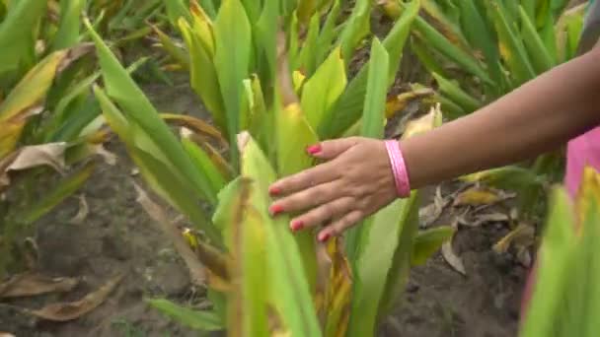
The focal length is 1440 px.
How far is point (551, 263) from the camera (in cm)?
116.1
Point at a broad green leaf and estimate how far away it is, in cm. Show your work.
Position in the image: (371, 123)
Edges: (353, 259), (381, 44)
Span in pixels = √((381 − 353)² + (259 − 44)²) = 217 px
Actual span ≈ 26.2 cm
Depth = focal length × actual span ÷ span in pixels = 1440 × 26.2 ÷ 217 = 173.9 cm
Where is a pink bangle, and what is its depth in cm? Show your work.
Position in the image: (399, 168)
Edges: (391, 140), (406, 197)
Span in pixels = √((406 − 391)² + (197 − 140)²) = 59 px
Actual span ≈ 6.3 cm
Depth = focal length × actual span ÷ span in pixels = 1440 × 6.3 ÷ 59 = 153.8 cm
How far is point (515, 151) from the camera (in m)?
1.542
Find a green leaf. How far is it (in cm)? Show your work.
Position in the image: (147, 116)
Edges: (86, 22), (212, 203)
Span in pixels = √((212 − 86)² + (203 − 22)²) = 221 px
Actual span ≈ 28.1 cm
Depth = focal length × actual span ÷ span in pixels = 1440 × 28.1 ÷ 221 = 183.1 cm
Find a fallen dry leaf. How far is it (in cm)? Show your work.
Position in the image: (173, 235)
Edges: (133, 182), (204, 283)
Span in pixels = √((204 − 133)² + (283 − 182)²) = 123 px
Actual span ≈ 15.6 cm
Depth = focal length × actual span ÷ span in pixels = 1440 × 15.6 ÷ 123 = 182.6 cm
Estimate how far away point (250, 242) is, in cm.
128.4
